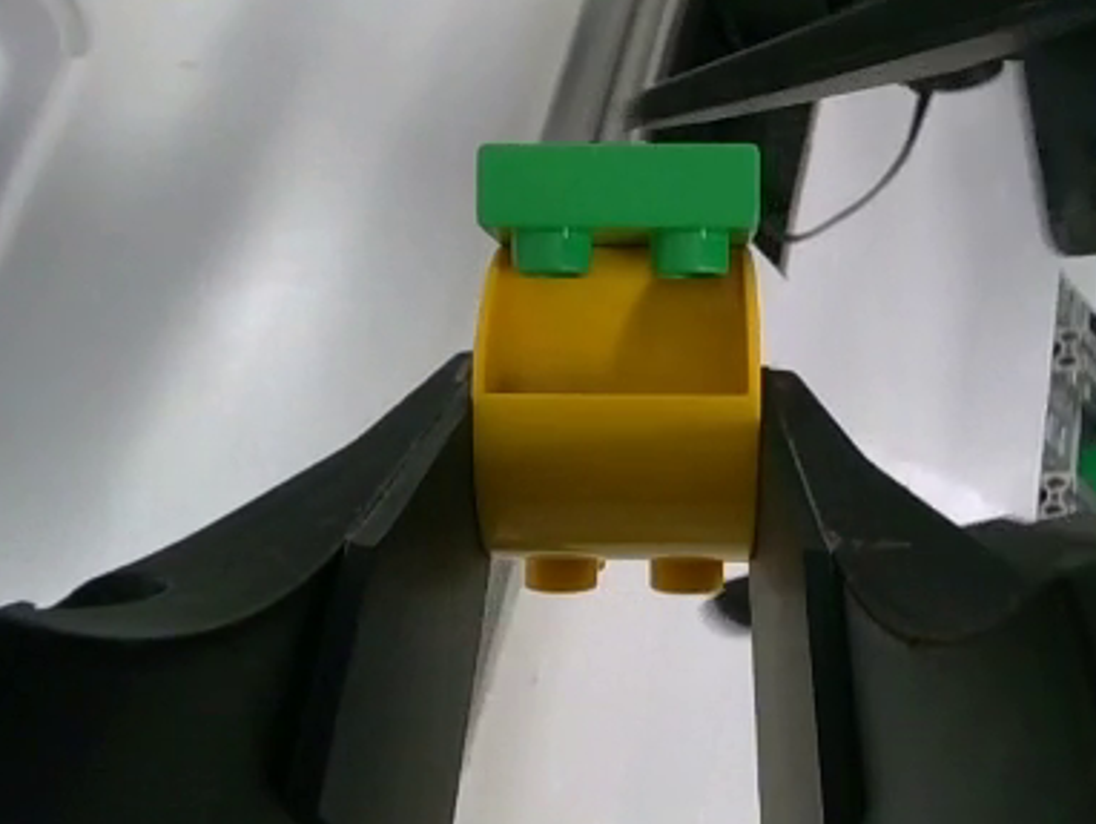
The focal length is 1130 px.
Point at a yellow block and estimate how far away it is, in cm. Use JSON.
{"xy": [615, 377], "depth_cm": 13.0}
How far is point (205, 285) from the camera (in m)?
0.330
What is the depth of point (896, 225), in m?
0.680
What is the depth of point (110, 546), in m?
0.302
